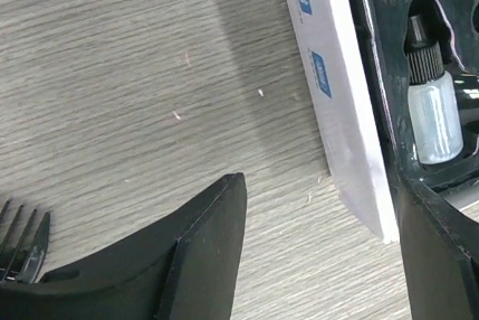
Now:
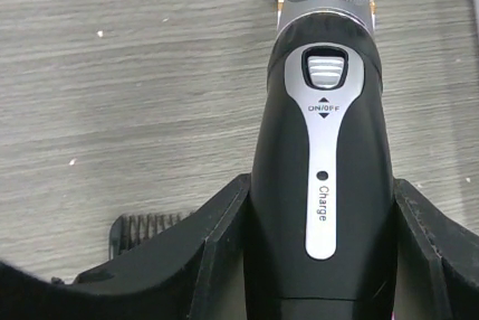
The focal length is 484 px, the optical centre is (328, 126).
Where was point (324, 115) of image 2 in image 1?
out of view
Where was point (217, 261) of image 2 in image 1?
on the gripper
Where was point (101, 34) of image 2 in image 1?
out of view
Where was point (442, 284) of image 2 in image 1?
on the gripper
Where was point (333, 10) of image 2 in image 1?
out of view
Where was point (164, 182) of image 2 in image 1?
out of view
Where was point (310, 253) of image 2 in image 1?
out of view
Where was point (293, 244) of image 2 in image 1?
moved
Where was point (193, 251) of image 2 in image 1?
on the gripper
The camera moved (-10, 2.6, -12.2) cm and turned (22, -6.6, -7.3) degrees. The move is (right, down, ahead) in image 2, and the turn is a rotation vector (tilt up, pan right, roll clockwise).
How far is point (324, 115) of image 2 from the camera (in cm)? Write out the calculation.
In image 1: out of view, so can't triangulate
Depth ≈ 12.6 cm
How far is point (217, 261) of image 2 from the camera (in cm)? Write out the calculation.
In image 1: it moves with the camera, so can't triangulate
Depth ≈ 9.5 cm
